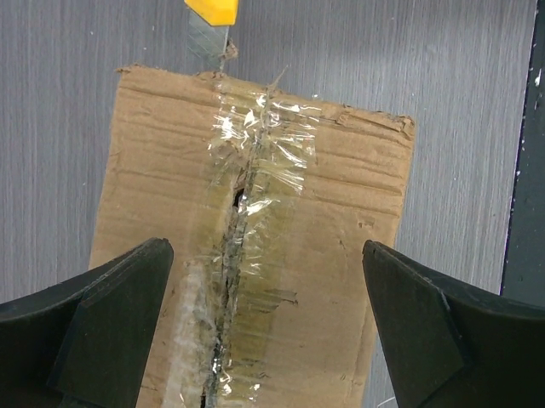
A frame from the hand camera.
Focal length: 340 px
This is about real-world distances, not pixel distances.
1. How distant is pixel x=32, y=39 from pixel x=456, y=24?
425 millimeters.
2. Judging from the image, how far is pixel x=270, y=175 from pixel x=223, y=358?
97 millimeters.
3. What is the distance between pixel x=168, y=335 and pixel x=491, y=122, measured point to point?
343 millimeters.
4. Pixel x=270, y=175: more than 74 millimeters from the lens or not? Reply YES or NO.
YES.
